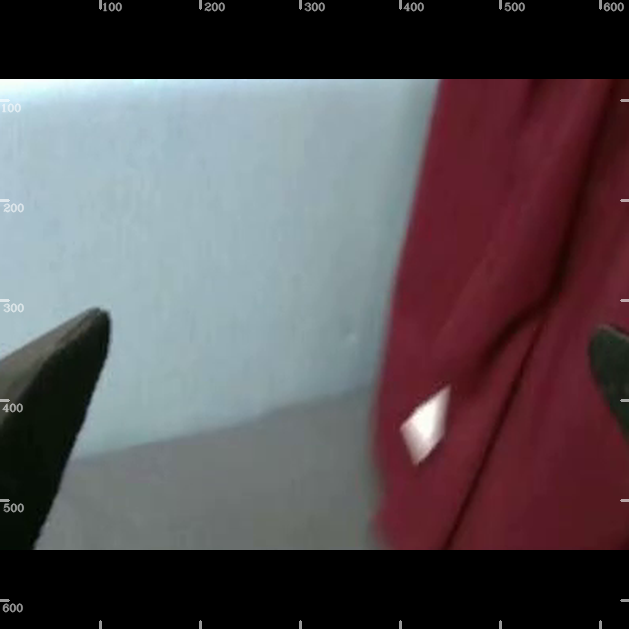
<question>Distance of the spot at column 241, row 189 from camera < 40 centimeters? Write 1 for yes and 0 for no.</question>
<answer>0</answer>
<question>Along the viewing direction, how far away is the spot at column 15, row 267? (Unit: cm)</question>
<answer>58.5 centimeters.</answer>
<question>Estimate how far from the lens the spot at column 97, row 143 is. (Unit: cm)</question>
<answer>56.4 centimeters.</answer>
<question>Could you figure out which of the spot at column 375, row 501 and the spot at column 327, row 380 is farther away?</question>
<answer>The spot at column 327, row 380.</answer>
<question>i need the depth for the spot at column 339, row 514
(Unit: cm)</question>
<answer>59.6 centimeters.</answer>
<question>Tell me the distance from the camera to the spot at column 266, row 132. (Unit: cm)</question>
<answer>62.0 centimeters.</answer>
